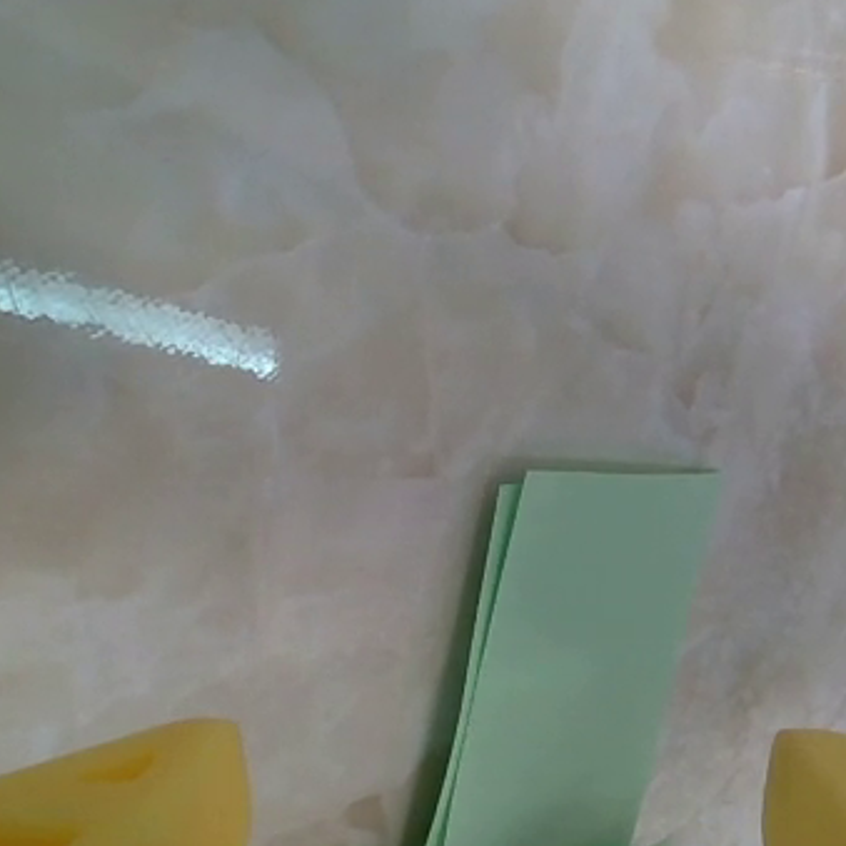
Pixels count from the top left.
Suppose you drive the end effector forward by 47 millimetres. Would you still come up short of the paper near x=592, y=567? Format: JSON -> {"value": true}
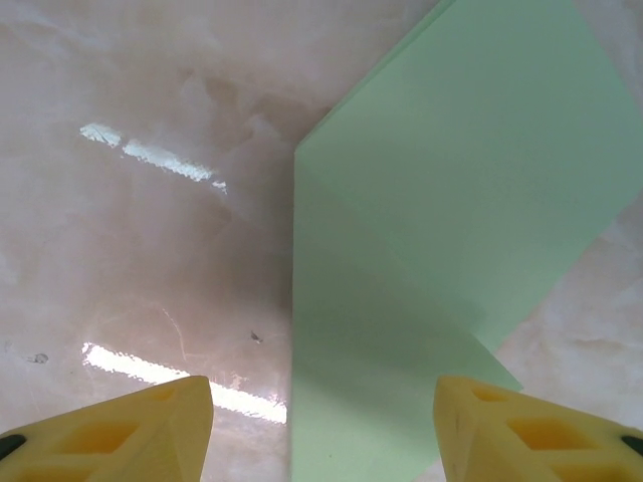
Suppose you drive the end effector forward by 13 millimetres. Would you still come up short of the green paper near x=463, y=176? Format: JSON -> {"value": true}
